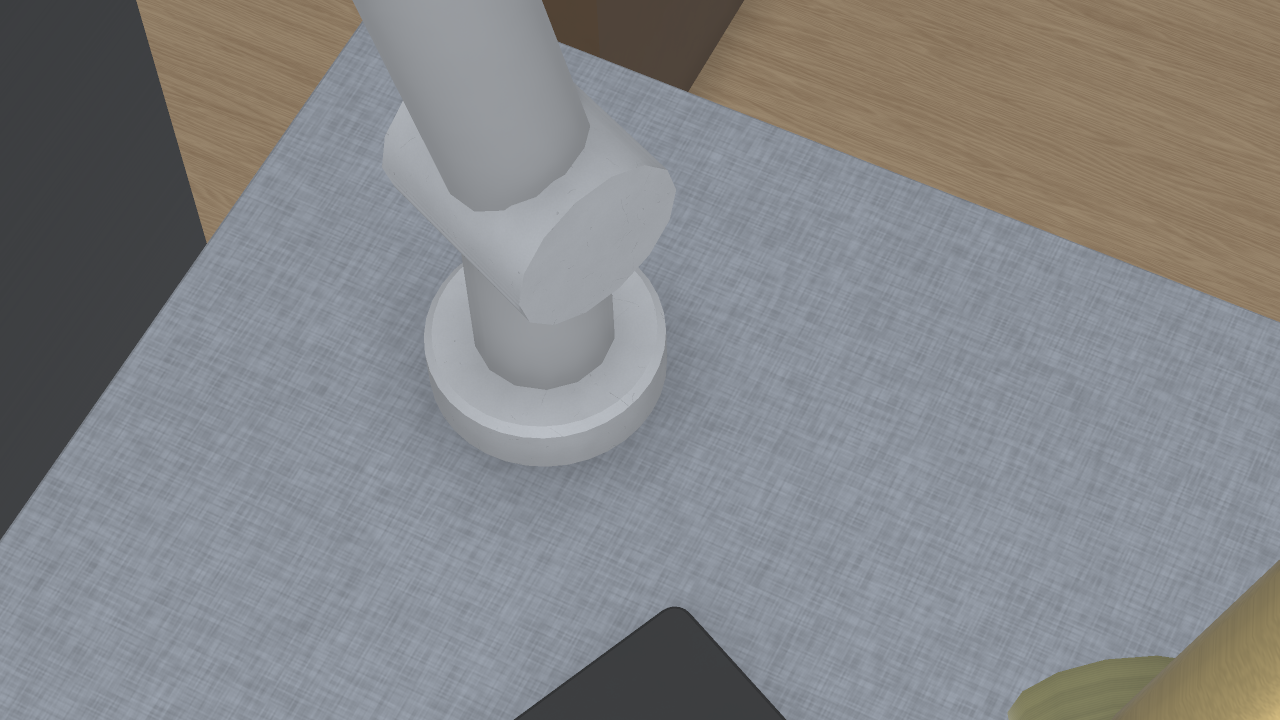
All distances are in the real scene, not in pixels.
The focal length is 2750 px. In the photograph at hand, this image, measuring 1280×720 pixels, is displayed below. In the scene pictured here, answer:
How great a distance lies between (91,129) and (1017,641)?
2.263 ft

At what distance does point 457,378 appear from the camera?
4.215 feet

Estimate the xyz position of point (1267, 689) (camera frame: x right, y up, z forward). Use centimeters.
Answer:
(13.9, -7.3, 61.0)

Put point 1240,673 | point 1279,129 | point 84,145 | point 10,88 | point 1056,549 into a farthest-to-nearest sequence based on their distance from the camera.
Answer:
point 1279,129 > point 84,145 > point 10,88 > point 1056,549 > point 1240,673

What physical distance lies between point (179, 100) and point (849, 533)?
1422 millimetres

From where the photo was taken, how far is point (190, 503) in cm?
129.4

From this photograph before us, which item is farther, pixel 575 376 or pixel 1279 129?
pixel 1279 129

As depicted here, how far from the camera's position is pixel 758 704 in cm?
122.0

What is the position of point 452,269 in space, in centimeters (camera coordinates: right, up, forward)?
(-9.3, 4.5, 135.9)

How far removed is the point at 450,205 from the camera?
116.6cm

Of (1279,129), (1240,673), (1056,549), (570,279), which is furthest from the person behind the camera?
(1279,129)

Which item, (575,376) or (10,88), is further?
(10,88)

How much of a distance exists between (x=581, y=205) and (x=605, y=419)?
0.164 meters

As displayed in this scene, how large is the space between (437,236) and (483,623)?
0.708 feet

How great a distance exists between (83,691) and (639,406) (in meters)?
0.286

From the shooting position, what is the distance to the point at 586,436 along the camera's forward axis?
4.190 feet

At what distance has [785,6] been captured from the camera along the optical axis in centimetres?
259.6

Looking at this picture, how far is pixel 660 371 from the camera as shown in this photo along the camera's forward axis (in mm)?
1297

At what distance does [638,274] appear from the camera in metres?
1.313

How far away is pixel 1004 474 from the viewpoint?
1.290m

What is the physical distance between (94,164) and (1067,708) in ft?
3.520

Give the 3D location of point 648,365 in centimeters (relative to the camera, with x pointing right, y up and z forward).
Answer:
(0.4, -0.3, 128.6)

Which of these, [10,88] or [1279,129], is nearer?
[10,88]
